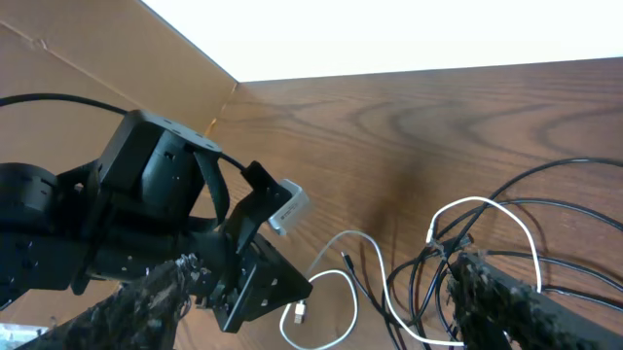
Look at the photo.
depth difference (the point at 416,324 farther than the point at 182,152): 143 mm
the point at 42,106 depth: 686 mm
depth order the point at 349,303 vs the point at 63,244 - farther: the point at 349,303
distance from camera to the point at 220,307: 265 mm
